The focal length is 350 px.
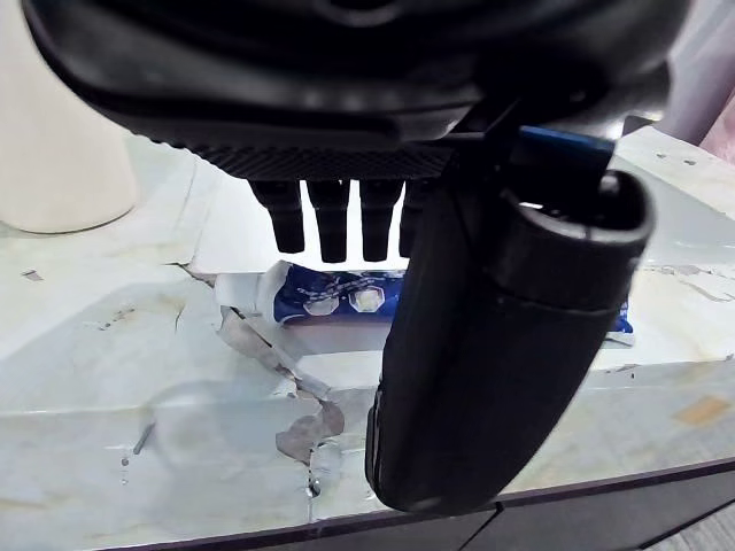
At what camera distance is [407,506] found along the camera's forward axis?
0.256 feet

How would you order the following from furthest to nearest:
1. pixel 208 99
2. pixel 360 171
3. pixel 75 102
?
pixel 75 102, pixel 360 171, pixel 208 99

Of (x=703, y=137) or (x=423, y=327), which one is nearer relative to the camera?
(x=423, y=327)

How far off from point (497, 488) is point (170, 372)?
5.45 inches

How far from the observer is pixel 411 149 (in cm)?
6.1

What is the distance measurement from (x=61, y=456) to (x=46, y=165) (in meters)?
0.170

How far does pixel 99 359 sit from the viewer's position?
0.496ft

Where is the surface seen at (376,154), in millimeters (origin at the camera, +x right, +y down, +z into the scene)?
(-2, -25, 64)

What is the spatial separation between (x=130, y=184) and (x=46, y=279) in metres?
0.087

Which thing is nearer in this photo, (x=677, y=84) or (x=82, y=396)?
(x=82, y=396)

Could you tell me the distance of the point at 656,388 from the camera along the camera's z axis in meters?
0.195

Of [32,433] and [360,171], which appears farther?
[32,433]

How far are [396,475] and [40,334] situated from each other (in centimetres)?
18.4

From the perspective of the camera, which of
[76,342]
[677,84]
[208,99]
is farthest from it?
[677,84]

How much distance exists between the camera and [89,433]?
0.446ft

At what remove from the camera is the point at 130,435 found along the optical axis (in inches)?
5.50

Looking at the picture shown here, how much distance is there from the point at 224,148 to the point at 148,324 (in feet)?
0.478

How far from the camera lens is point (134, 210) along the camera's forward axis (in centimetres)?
24.9

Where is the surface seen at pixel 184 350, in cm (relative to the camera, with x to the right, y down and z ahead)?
(-9.1, 2.8, 15.9)

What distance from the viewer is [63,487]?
14.7 cm

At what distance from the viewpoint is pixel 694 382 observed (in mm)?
198

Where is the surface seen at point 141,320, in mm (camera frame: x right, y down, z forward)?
(-120, 16, 172)

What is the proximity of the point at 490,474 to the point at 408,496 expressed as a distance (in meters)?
0.019
